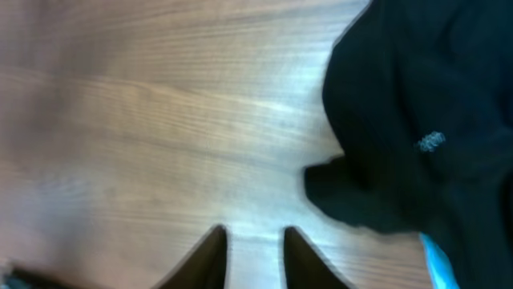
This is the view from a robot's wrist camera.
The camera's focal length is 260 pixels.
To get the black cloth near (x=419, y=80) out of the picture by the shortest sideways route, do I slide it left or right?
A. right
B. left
A.
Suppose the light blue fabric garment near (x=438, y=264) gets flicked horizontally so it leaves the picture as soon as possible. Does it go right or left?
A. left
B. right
B.
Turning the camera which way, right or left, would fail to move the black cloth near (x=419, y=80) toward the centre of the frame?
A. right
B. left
B.
